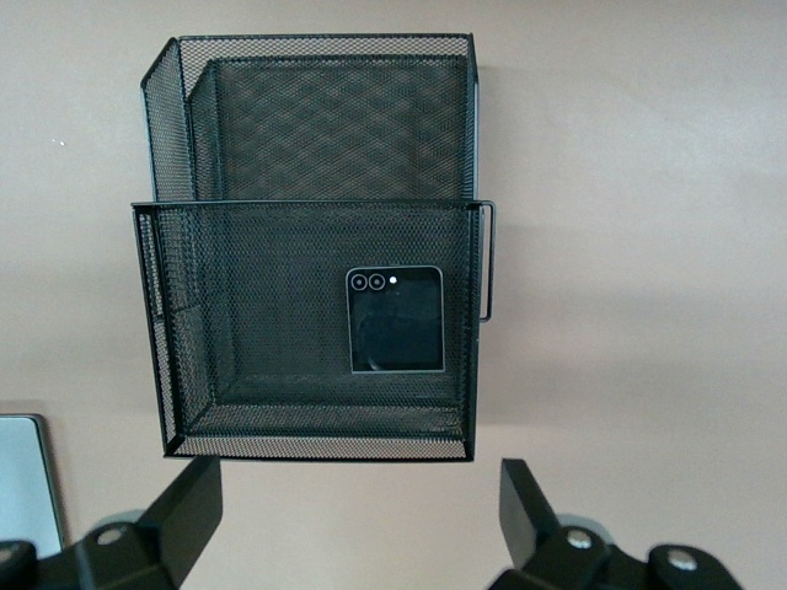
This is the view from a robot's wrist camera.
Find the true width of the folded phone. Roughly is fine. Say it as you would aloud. Seven centimetres
